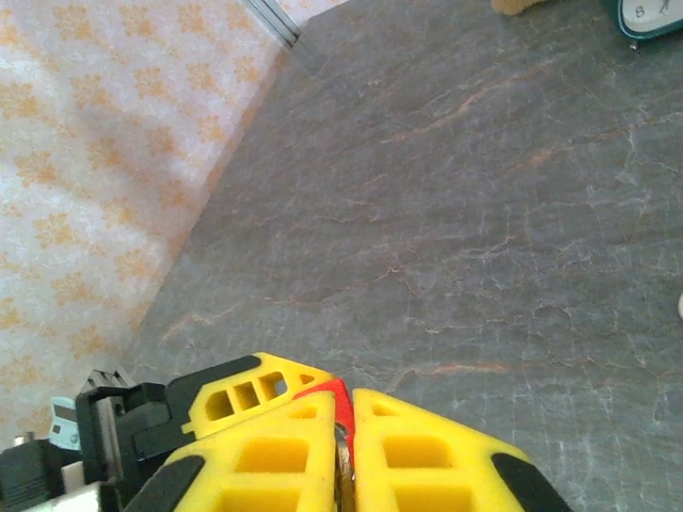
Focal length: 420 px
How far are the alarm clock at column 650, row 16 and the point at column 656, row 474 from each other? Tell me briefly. About 29.5cm apart.
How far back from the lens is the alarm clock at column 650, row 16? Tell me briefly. 29.1cm or so.
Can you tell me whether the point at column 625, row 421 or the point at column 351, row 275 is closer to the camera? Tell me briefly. Going with the point at column 625, row 421.
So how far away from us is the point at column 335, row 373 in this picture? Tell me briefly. Depth: 36.0cm.
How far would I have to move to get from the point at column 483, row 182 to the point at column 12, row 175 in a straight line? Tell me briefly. Straight line: 64.0cm.
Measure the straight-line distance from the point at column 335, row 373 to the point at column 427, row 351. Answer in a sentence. I'd say 9.0cm.
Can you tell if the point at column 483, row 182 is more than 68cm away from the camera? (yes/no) No
